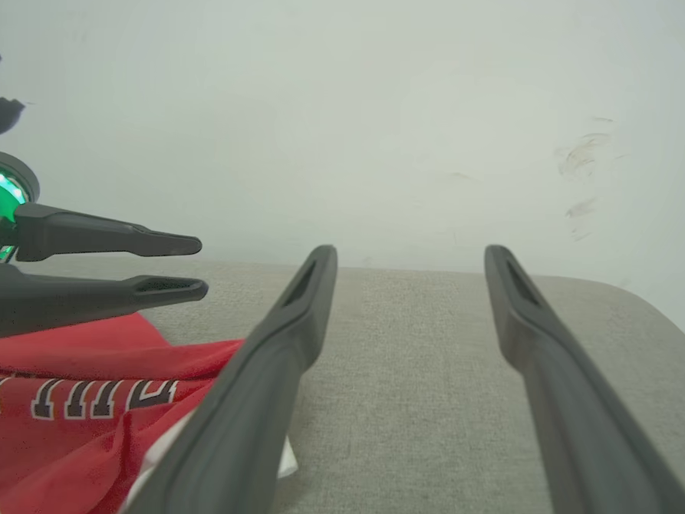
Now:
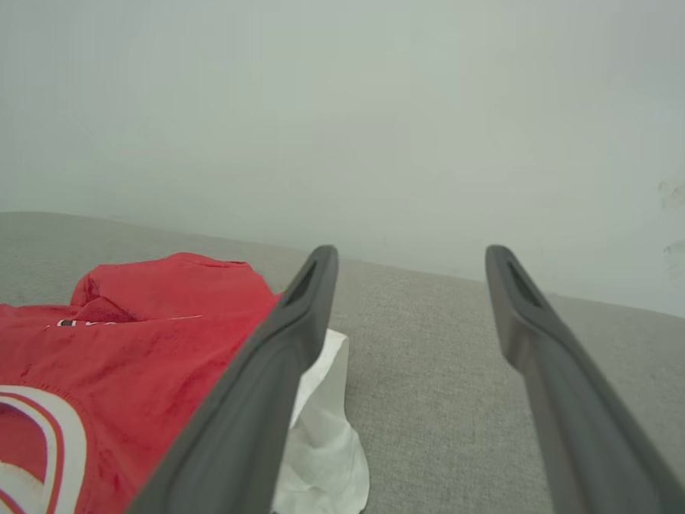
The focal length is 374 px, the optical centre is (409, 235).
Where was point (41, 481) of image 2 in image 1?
out of view
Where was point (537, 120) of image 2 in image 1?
[428, 93]
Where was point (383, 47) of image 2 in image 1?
[253, 22]
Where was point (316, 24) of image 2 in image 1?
[171, 0]
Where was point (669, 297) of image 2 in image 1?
[575, 259]
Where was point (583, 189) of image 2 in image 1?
[482, 161]
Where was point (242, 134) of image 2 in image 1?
[104, 133]
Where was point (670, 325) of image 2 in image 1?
[568, 289]
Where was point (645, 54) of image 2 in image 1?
[527, 19]
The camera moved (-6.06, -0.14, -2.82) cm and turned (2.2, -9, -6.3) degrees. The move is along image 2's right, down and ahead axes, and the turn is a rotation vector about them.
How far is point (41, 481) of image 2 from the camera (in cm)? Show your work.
Same point in image 1: out of view, so can't triangulate
Estimated depth ≈ 19.6 cm
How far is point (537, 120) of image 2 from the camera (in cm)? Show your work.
Same point in image 1: (428, 93)
Lens distortion: small
Corrected for the turn = (428, 93) rotated by (-2.2, 9, 6.3) degrees = (502, 112)
Parallax in x = 502 - 537 = -35 px
Pixels from centre = 502 - 409 = 93 px
Depth = (focal length * move right - pixels from centre * move ahead) / parallax = (374 * (-6.06) - 93 * (-2.82)) / (-35) = (-2266.44 - (-262.26)) / (-35) = -2004.18 / (-35) = 57.3 cm
